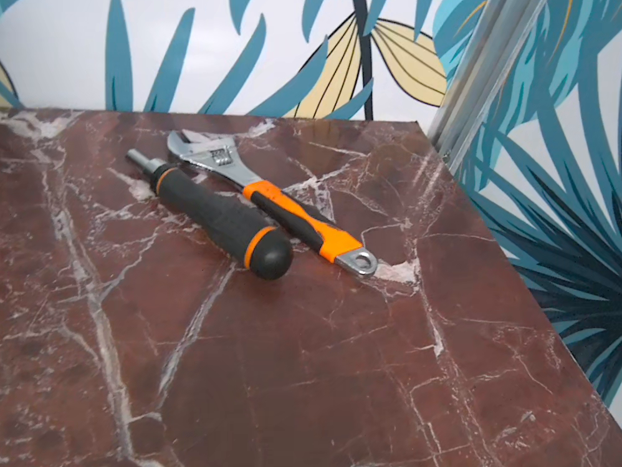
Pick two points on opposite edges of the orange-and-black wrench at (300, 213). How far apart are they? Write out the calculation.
Physical span ~ 19.6 cm
Opposite edges: (182, 132), (376, 266)
Apparent span = sqrt((376 - 182)**2 + (266 - 132)**2) = 236 px
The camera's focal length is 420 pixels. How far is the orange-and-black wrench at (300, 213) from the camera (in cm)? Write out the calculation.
Distance = focal length * physical span / apparent span = 420 * 19.6 / 236 = 34.9 cm
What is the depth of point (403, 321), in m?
0.314
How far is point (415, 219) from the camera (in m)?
0.389
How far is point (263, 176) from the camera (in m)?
0.371
